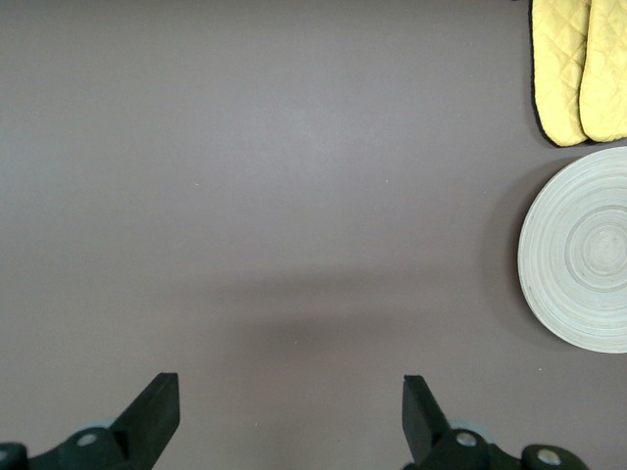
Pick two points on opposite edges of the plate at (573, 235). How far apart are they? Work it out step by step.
Physical size ≈ 26.8 cm
Edge pixels: (572, 163), (572, 343)
Apparent size = 343 − 163 = 180 px
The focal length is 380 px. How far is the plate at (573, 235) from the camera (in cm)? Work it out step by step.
Depth = focal length × physical size / apparent size = 380 × 26.8 / 180 = 56.6 cm
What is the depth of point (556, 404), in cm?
59.6
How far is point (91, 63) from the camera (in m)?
0.533
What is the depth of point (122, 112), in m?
0.541
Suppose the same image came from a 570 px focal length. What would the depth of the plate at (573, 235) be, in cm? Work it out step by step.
Depth = focal length × physical size / apparent size = 570 × 26.8 / 180 = 84.9 cm
